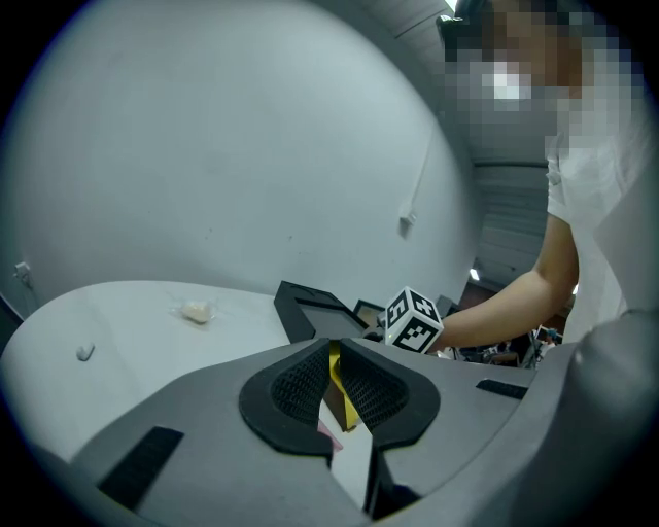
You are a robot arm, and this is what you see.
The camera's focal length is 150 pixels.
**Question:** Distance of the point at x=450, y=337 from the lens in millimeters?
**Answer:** 211 mm

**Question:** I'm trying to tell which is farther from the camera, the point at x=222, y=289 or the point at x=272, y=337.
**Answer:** the point at x=222, y=289

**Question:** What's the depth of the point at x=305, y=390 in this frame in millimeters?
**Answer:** 73 mm

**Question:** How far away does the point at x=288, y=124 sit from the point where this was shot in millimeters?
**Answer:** 410 mm

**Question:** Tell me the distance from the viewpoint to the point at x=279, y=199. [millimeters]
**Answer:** 475 mm

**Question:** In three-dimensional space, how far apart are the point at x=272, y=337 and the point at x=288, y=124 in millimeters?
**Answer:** 641 mm

